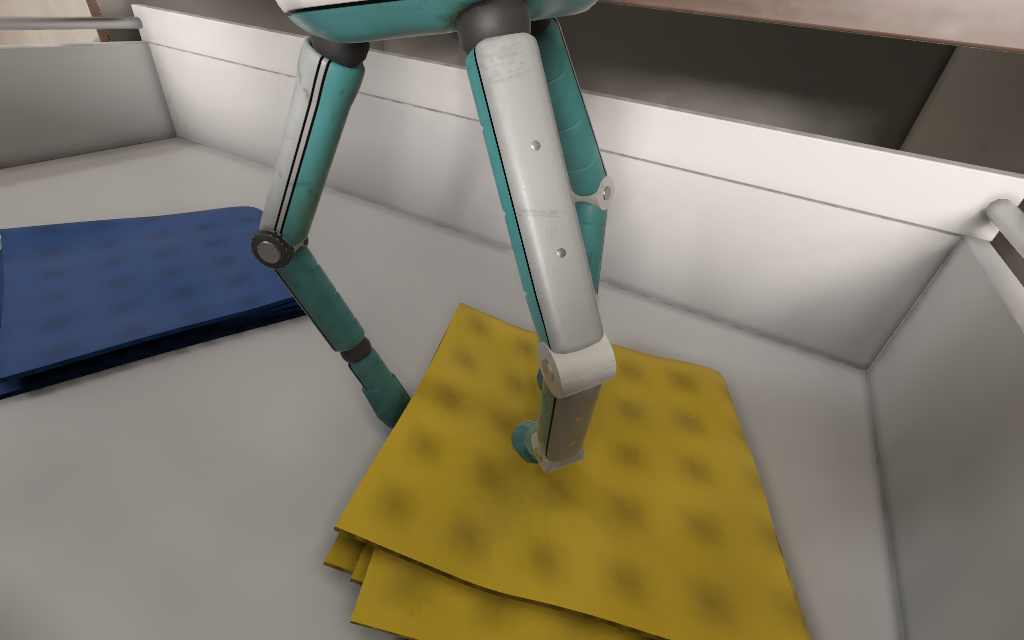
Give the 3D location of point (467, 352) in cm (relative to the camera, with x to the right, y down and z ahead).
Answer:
(-2.3, 1.6, 23.9)

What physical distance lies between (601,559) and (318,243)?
301 millimetres

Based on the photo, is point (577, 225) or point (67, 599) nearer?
point (577, 225)

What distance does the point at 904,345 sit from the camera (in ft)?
0.843

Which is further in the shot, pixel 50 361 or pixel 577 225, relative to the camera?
pixel 50 361

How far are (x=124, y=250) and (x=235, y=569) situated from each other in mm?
247

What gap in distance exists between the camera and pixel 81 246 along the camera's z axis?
30.4 cm

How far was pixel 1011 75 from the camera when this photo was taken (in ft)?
1.062

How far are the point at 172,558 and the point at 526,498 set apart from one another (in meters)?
0.127

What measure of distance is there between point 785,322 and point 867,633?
18.2 centimetres

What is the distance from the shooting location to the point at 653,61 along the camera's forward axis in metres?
0.601

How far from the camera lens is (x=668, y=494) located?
0.193 metres

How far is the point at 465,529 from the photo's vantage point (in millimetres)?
169

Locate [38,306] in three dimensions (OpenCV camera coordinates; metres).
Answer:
(-0.252, -0.007, 0.251)

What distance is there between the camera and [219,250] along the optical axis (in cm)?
31.6

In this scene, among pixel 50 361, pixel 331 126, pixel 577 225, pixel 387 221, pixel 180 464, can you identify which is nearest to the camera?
pixel 577 225

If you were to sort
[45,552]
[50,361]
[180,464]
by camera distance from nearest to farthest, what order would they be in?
1. [45,552]
2. [180,464]
3. [50,361]

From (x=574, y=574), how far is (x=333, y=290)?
0.135 metres

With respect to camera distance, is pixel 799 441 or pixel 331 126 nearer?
pixel 331 126

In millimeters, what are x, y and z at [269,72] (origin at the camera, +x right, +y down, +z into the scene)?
(-215, -219, 418)

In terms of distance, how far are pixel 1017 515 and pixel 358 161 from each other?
44.5cm

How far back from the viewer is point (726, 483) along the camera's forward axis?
198mm

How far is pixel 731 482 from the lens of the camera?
0.198m
